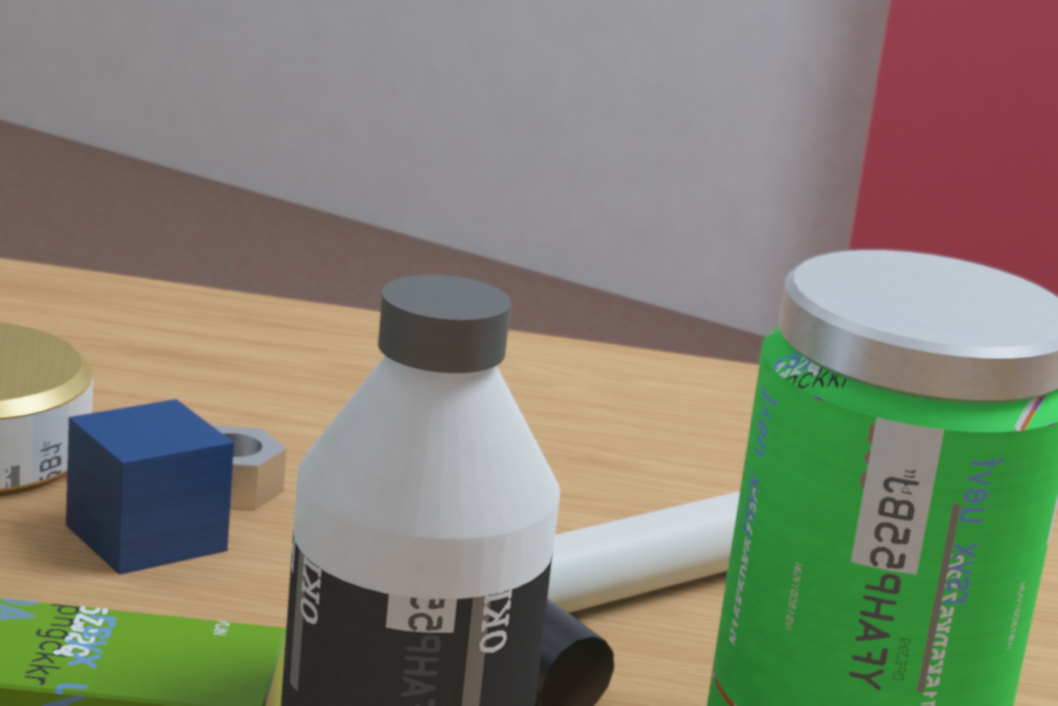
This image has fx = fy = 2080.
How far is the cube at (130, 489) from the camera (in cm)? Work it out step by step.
Physical size ≈ 5.7 cm
Endpoints: (66, 500), (232, 472)
Apparent size = √((232 − 66)² + (500 − 472)²) = 168 px
Distance = focal length × physical size ÷ apparent size = 2080 × 5.7 ÷ 168 = 70.6 cm
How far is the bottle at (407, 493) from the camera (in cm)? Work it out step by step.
Physical size ≈ 6.1 cm
Endpoints: (296, 485), (558, 504)
Apparent size = √((558 − 296)² + (504 − 485)²) = 263 px
Distance = focal length × physical size ÷ apparent size = 2080 × 6.1 ÷ 263 = 48.2 cm
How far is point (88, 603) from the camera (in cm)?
64.2
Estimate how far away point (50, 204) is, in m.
3.203
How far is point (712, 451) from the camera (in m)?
0.804
